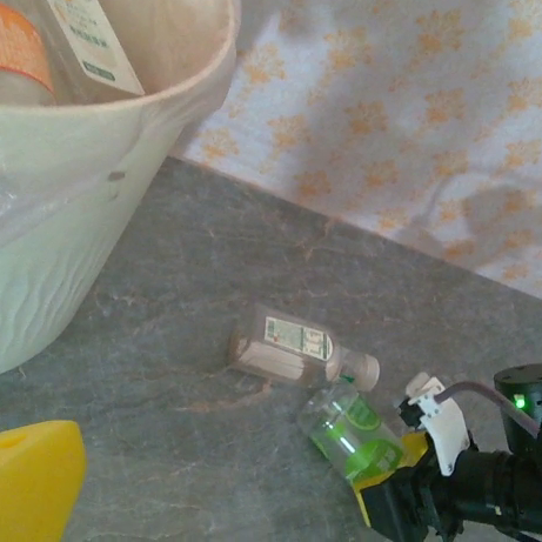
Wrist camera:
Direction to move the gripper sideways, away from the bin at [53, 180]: right.
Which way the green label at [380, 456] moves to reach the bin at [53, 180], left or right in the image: left.
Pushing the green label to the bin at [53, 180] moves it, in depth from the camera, closer
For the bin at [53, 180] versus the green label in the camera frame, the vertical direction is up.
